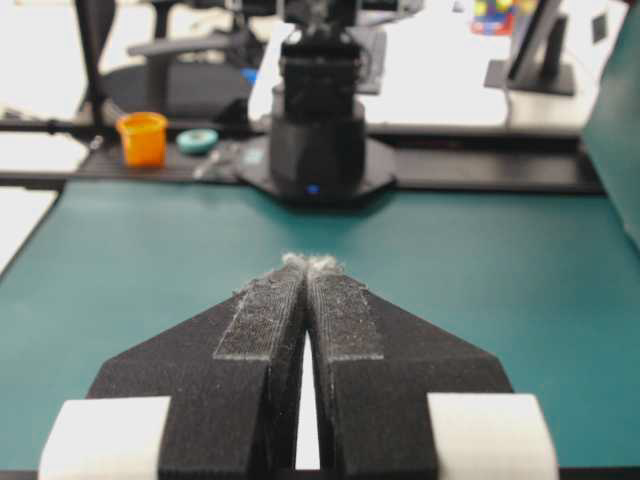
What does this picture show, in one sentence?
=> A robot's dark gripper fingers reach over a bare green work surface, with a black robot base and a cluttered background beyond it.
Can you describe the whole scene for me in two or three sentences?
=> Two dark fingers with worn, frayed-looking tips and white patches near their bases point out over a mostly empty green surface. At the far edge stands a black robot base with a small blue light, with an orange cup and a round pale green item to its left. Behind that, blurry, are a black chair and a bright white surface with various items on it.
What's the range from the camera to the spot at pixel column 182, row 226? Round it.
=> 78 centimeters
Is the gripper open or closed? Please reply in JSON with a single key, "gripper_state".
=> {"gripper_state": "closed"}
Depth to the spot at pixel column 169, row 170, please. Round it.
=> 91 centimeters
